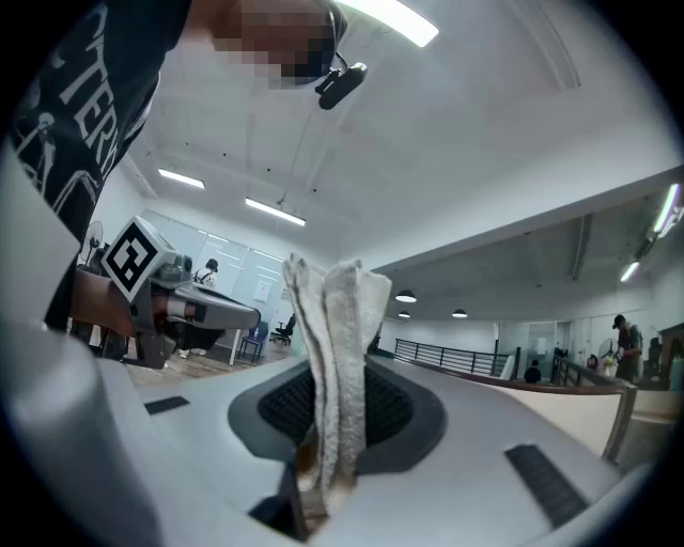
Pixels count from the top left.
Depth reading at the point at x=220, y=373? About 1.66 metres.
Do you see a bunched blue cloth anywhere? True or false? False.
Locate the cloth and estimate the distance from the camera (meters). x=333, y=352, 0.09 metres
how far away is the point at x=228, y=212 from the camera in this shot About 3.23 metres.
